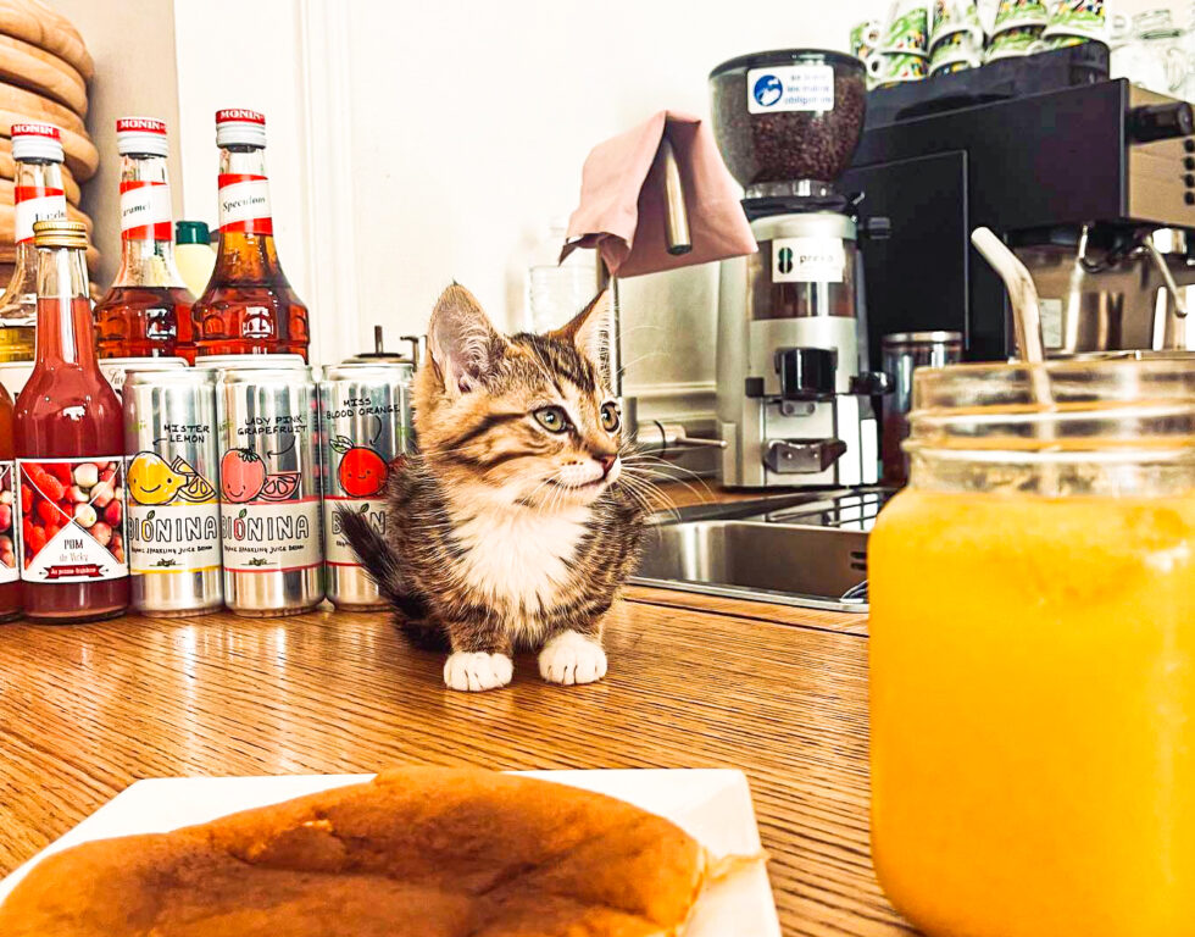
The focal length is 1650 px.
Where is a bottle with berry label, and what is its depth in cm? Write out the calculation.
Pixel: (68, 452)
Edges: (61, 221), (76, 620)
Apparent size = sqrt((76 - 61)^2 + (620 - 221)^2) = 399 px
True size ≈ 21.3 cm
Depth = focal length * true size / apparent size = 1650 * 21.3 / 399 = 88.1 cm
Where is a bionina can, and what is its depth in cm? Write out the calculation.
Pixel: (270, 491)
Edges: (265, 369), (272, 615)
Apparent size = sqrt((272 - 265)^2 + (615 - 369)^2) = 246 px
True size ≈ 13.4 cm
Depth = focal length * true size / apparent size = 1650 * 13.4 / 246 = 89.9 cm
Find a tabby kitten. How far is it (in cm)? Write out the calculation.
Pixel: (507, 500)
Edges: (493, 687), (518, 336)
Apparent size = sqrt((518 - 493)^2 + (687 - 336)^2) = 352 px
True size ≈ 16.4 cm
Depth = focal length * true size / apparent size = 1650 * 16.4 / 352 = 76.9 cm
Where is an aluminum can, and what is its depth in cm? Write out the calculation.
Pixel: (172, 492)
Edges: (167, 370), (177, 614)
Apparent size = sqrt((177 - 167)^2 + (614 - 370)^2) = 244 px
True size ≈ 13.2 cm
Depth = focal length * true size / apparent size = 1650 * 13.2 / 244 = 89.3 cm
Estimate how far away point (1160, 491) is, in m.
0.514
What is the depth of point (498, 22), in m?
1.314
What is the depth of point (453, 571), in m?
0.764
